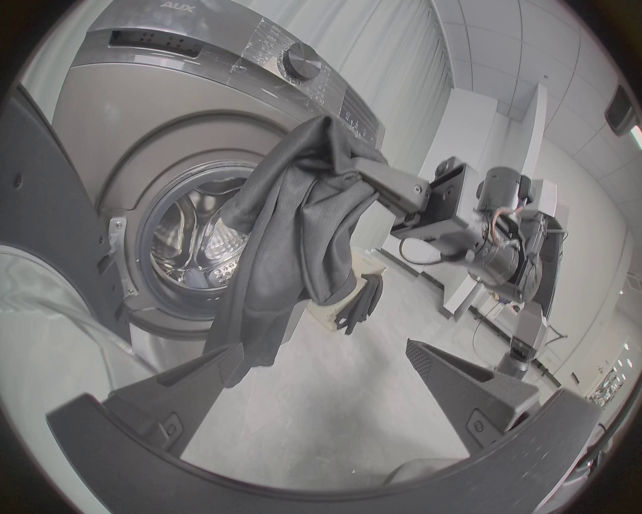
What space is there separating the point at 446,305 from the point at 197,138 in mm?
2170

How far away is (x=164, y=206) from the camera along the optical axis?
17.6 centimetres

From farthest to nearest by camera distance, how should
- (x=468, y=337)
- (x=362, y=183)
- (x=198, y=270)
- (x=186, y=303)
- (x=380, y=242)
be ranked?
(x=380, y=242)
(x=468, y=337)
(x=198, y=270)
(x=186, y=303)
(x=362, y=183)

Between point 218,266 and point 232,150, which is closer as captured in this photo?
point 232,150

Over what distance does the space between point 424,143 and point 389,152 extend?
880 millimetres

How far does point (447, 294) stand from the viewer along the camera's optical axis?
1725 millimetres

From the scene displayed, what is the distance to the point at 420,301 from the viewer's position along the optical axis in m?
1.68

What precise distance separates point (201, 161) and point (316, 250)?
202 millimetres

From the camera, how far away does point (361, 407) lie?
535 millimetres

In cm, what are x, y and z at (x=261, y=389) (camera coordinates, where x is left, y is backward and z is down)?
(20.0, -48.5, 45.6)

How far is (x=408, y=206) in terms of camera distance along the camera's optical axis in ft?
0.49

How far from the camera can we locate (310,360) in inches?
26.20

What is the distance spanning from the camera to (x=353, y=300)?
0.74 m

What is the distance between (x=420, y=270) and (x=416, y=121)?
1919 mm

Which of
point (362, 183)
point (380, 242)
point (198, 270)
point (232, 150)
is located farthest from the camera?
point (380, 242)

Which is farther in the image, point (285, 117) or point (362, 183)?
point (285, 117)

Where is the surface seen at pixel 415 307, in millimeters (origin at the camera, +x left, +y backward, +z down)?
(-918, -1516, 495)

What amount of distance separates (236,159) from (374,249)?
246.1 cm

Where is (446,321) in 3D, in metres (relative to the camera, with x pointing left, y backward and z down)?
(-1.317, -1.513, 0.689)

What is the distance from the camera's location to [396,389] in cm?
65.3

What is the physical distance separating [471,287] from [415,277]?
0.93 metres

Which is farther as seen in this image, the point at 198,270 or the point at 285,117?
the point at 198,270

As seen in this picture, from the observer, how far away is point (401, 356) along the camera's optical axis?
860mm
